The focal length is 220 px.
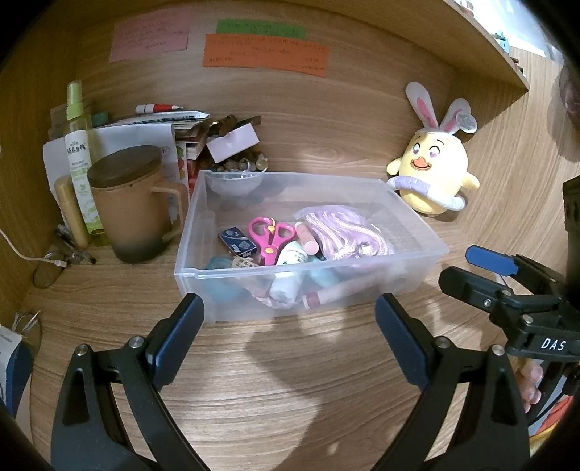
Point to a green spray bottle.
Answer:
[78, 145]

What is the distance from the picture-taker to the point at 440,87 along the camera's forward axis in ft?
1.130

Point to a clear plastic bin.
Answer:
[413, 232]

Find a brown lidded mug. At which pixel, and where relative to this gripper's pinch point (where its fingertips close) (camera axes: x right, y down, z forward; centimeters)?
(133, 203), offset (-15.1, -6.6, 4.6)

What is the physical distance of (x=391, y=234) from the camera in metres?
0.294

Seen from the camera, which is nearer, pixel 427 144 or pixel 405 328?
pixel 405 328

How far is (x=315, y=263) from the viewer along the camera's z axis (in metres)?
0.161

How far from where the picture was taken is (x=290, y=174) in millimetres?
277

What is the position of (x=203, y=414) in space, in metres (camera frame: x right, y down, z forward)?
(-0.066, 0.137, 0.119)

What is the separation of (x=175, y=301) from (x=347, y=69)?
0.447 m

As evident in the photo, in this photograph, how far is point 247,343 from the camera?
7.01 inches

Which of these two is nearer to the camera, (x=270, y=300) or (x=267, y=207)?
(x=270, y=300)

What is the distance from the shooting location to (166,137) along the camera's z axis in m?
0.209

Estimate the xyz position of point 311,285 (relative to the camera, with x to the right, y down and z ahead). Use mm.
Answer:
(17, 40, 174)

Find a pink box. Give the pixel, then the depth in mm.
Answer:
[232,141], 295 mm

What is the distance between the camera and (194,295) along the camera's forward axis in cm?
10.3

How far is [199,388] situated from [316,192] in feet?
0.882

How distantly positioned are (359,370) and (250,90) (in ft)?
1.353

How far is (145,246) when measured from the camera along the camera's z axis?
21.2cm

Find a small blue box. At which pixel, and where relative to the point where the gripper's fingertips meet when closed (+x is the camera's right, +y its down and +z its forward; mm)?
(237, 243), offset (-62, -25, 127)

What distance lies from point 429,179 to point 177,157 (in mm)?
412

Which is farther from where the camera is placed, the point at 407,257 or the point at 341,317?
the point at 341,317
